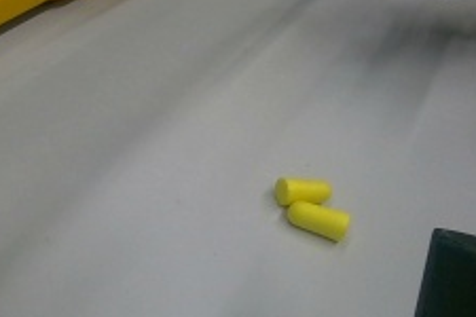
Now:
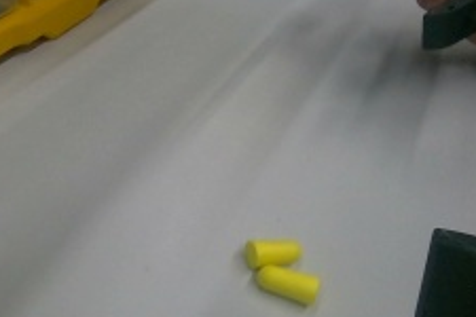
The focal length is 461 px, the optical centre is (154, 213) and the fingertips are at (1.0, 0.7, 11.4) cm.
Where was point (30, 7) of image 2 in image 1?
out of view
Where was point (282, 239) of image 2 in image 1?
[312, 179]
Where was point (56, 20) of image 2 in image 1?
out of view
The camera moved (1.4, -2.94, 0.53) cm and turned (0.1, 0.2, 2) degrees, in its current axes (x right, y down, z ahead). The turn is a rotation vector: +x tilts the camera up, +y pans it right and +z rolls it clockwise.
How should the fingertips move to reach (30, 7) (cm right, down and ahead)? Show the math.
In image 1: out of view, so can't triangulate
Estimated depth ≈ 29.3 cm
Right of the camera = (x - centre x) × depth / focal length = (30 - 154) × 29.3 / 461 = -7.9 cm
Down from the camera = (y - centre y) × depth / focal length = (7 - 213) × 29.3 / 461 = -13.1 cm
From the fingertips = (right, down, depth) - fingertips = (-7.9, -13.1, 29.3) - (1.0, 0.7, 11.4) = (-8.9, -13.8, 17.9) cm
Would the fingertips close on that exact spot? no
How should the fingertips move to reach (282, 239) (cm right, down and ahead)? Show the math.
In image 1: (312, 179)
Lens distortion: small
Corrected for the turn = (312, 179) rotated by (-0.1, -0.2, -2) degrees = (309, 174)
Shift in y = 174 - 239 = -65 px
Pixels from centre = 174 - 213 = -39 px
Depth = (focal length × move down - pixels from centre × move ahead) / shift = (461 × (-2.94) - (-39) × 0.53) / (-65) = (-1355.34 - (-20.67)) / (-65) = -1334.67 / (-65) = 20.5 cm
Right of the camera = (x - centre x) × depth / focal length = (282 - 154) × 20.5 / 461 = 5.7 cm
Down from the camera = (y - centre y) × depth / focal length = (239 - 213) × 20.5 / 461 = 1.2 cm
From the fingertips = (right, down, depth) - fingertips = (5.7, 1.2, 20.5) - (1.0, 0.7, 11.4) = (4.7, 0.5, 9.1) cm
Would the fingertips close on that exact spot? no
